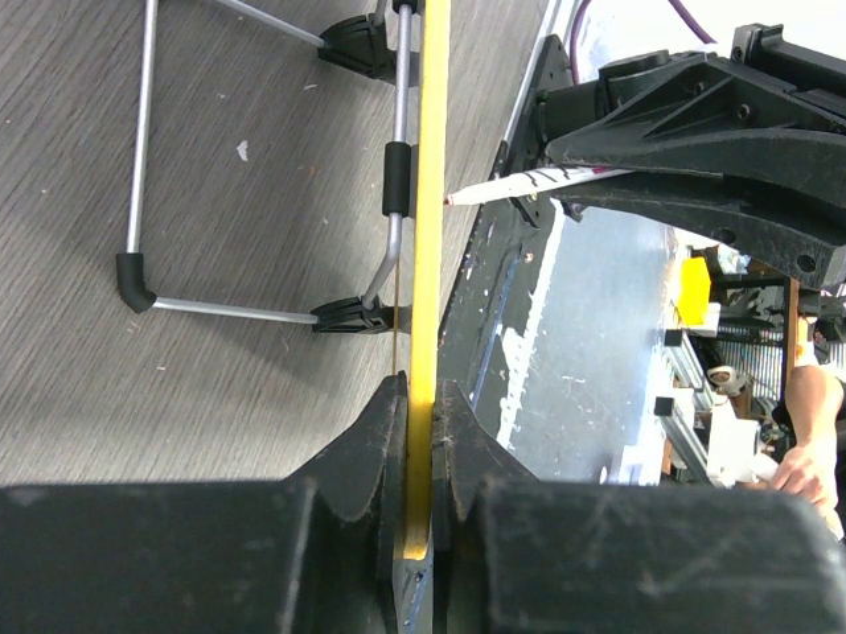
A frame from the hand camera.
(1) Am I closer to the marker or to the metal stand at (352, 42)?
Solution: marker
